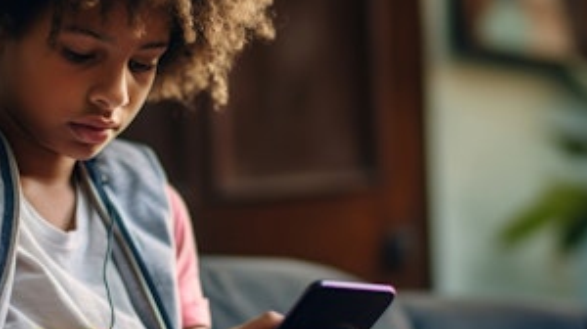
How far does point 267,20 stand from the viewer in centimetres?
152

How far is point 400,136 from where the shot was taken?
140 inches

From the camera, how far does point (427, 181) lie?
11.6 feet

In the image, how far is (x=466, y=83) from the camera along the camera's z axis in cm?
420

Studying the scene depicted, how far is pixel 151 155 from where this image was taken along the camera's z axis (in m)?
1.54

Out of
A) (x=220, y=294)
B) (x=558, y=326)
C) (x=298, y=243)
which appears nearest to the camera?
(x=220, y=294)

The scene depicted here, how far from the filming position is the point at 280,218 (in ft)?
11.2

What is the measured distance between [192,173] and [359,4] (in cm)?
72

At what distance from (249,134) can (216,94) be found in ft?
6.25

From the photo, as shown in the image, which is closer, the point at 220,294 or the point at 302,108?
the point at 220,294

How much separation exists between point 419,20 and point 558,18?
93 cm

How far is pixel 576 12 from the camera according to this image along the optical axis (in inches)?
175

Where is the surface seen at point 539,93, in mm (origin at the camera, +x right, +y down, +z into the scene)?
(866, -252, 4413)

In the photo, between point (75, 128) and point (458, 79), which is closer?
point (75, 128)

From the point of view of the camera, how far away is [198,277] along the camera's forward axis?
165 centimetres

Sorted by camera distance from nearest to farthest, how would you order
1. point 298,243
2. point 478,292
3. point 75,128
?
1. point 75,128
2. point 298,243
3. point 478,292

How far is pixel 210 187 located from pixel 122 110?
2046 mm

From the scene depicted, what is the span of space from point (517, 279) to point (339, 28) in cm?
121

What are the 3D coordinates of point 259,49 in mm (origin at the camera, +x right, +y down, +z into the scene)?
(-97, -323, 3514)

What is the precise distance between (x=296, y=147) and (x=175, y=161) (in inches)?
14.5

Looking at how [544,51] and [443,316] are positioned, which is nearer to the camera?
[443,316]

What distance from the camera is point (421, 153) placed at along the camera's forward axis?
3.56 m

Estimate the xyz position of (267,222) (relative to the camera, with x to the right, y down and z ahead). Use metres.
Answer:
(-0.07, 0.16, 3.40)
